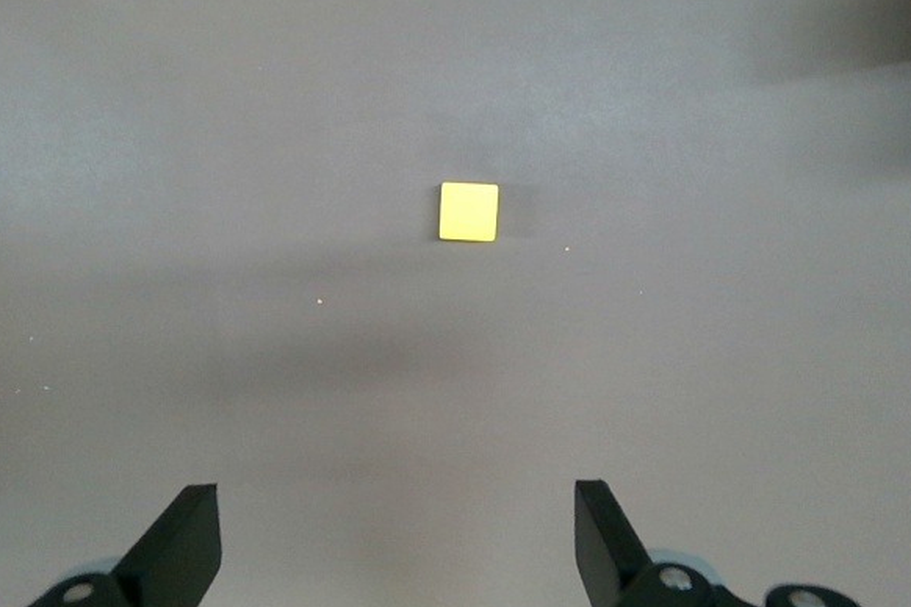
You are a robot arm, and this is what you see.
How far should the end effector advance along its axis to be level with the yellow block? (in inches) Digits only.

15.1

